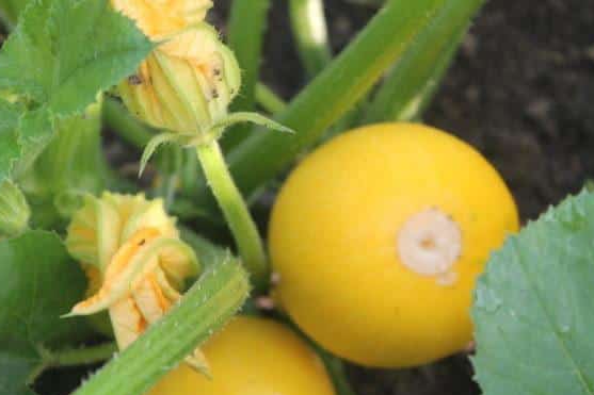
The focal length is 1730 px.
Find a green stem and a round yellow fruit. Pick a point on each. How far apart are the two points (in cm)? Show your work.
Green stem: at (235, 211), depth ≈ 68.4 cm
Round yellow fruit: at (388, 243), depth ≈ 69.4 cm
Difference across the image ≈ 6.3 cm
Depth difference = 69.4 - 68.4 = 1.0 cm
Distance = sqrt(difference across the image^2 + depth difference^2) = sqrt(6.3^2 + 1.0^2) = 6.4 cm
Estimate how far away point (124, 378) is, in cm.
57.0
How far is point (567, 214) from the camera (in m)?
0.62
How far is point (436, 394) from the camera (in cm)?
84.6
